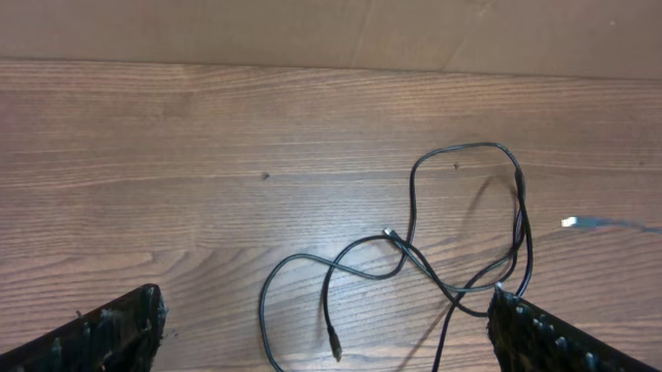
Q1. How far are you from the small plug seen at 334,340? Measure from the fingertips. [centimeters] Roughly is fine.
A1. 32cm.

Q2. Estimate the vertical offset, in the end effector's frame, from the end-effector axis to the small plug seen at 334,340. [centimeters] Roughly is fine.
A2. Down by 25cm.

